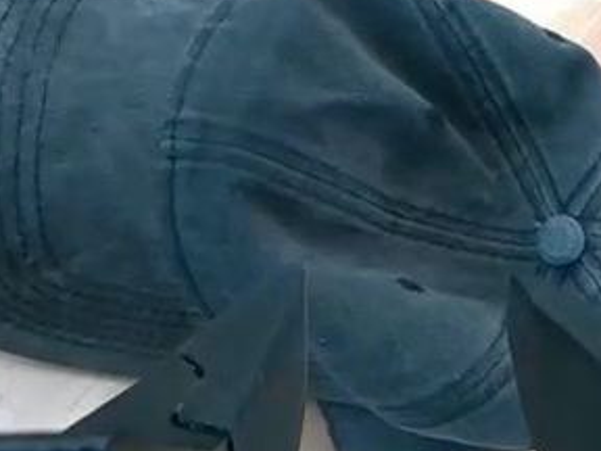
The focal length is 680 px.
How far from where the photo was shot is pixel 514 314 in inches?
3.99

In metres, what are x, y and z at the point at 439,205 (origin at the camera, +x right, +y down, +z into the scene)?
(0.043, -0.006, 0.205)

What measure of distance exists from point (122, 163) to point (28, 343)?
6.7 cm

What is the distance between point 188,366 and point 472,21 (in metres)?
0.161

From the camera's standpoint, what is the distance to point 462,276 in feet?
0.663

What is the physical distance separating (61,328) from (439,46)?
0.140 m

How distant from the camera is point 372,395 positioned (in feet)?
0.624

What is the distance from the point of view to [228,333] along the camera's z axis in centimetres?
8.3

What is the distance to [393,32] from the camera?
0.656 ft

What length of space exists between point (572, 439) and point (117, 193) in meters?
0.139

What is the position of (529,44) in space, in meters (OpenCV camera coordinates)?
(0.071, -0.056, 0.202)

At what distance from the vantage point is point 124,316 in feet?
0.666

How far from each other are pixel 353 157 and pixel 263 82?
3.4 centimetres

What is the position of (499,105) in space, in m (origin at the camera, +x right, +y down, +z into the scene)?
(0.062, -0.037, 0.204)

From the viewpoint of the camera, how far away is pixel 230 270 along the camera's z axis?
0.192 metres

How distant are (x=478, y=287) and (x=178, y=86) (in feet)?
0.345

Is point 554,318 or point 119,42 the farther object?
point 119,42

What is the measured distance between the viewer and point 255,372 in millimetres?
72

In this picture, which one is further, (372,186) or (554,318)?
(372,186)

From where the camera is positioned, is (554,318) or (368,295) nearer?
(554,318)

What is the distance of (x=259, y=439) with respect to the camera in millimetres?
73
